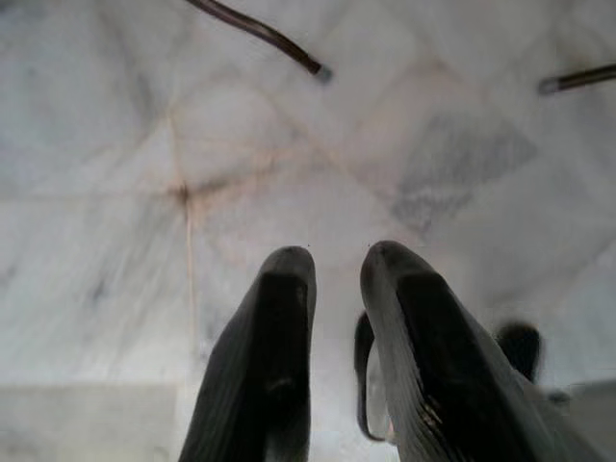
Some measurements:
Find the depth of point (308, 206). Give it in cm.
I'd estimate 66.4 cm.

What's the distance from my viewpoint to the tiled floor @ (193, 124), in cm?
Roughly 68.8 cm.

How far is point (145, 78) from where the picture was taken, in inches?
28.5 in or so.

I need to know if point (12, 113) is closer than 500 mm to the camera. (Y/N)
N

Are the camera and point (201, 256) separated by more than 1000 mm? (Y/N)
N

